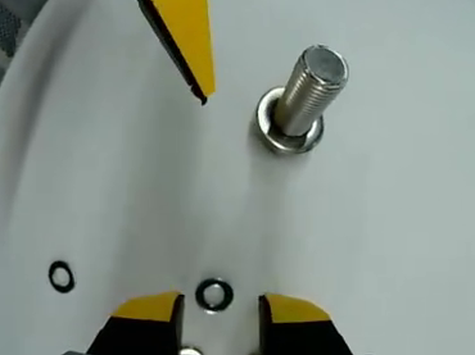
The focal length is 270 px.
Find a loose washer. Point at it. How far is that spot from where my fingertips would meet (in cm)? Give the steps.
Where the fingertips would meet: pixel (217, 302), depth ≈ 12.5 cm
Loose washer: pixel (213, 294), depth ≈ 13.2 cm
Forward = object depth − fingertip depth = 13.2 − 12.5 = 0.7 cm
Right of the fingertips ≈ -0.2 cm
Down from the fingertips ≈ -0.2 cm
Total distance = √(forward² + right² + down²) = √(0.7² + (-0.2)² + (-0.2)²) = 0.8 cm
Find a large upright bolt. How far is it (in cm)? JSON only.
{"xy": [306, 94], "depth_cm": 9.3}
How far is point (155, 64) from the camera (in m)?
0.159
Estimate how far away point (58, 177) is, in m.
0.146
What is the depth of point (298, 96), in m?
0.098
